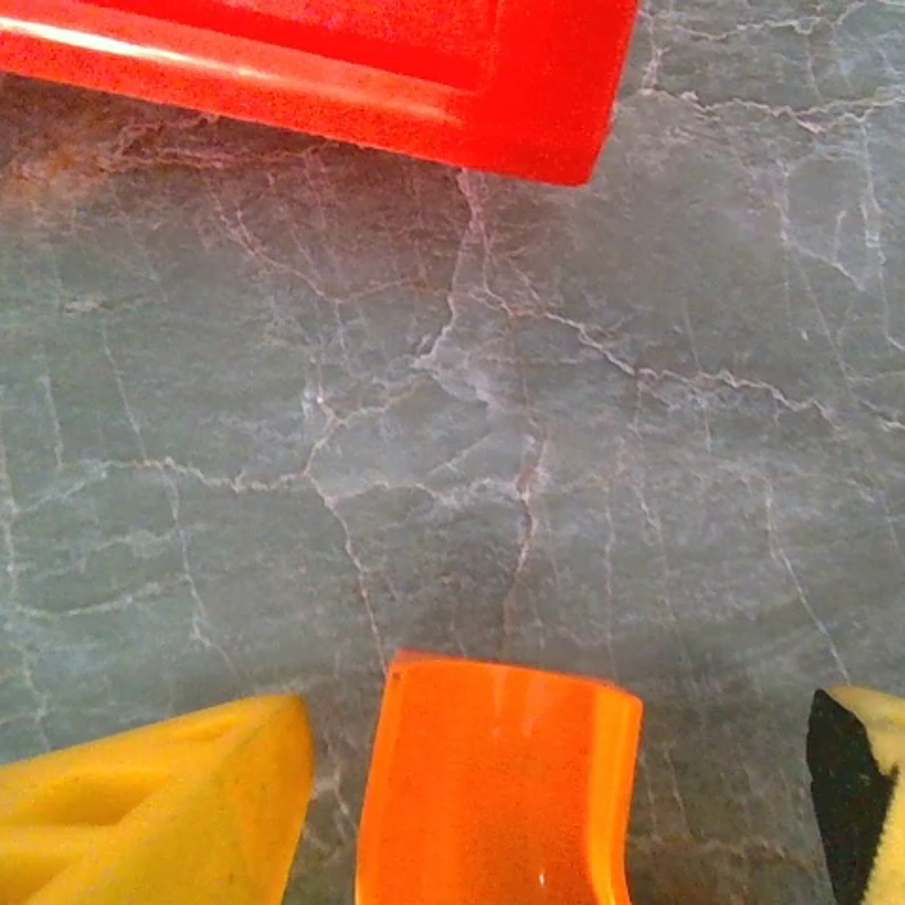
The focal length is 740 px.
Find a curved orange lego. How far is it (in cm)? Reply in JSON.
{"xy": [500, 781], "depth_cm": 9.3}
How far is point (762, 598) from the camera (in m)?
0.115
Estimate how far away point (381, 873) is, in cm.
8.5
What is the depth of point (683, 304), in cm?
12.1
